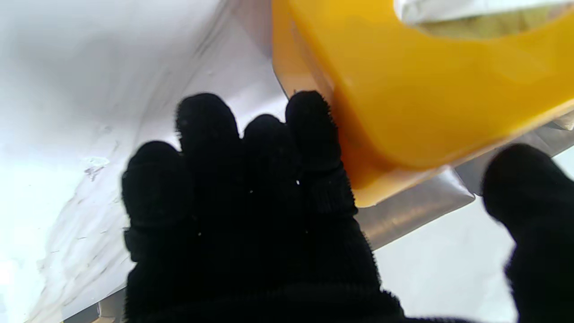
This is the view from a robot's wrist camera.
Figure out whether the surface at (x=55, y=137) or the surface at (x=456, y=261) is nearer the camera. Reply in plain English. Of the surface at (x=456, y=261) and the surface at (x=55, y=137), the camera is closer to the surface at (x=55, y=137).
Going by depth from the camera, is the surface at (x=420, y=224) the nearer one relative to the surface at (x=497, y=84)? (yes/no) no
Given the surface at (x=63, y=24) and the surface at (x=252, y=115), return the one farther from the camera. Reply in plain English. From the camera's viewpoint, the farther of the surface at (x=63, y=24) and the surface at (x=252, y=115) is the surface at (x=252, y=115).
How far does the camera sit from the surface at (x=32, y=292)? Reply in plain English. The camera sees the surface at (x=32, y=292) at a depth of 312 mm.
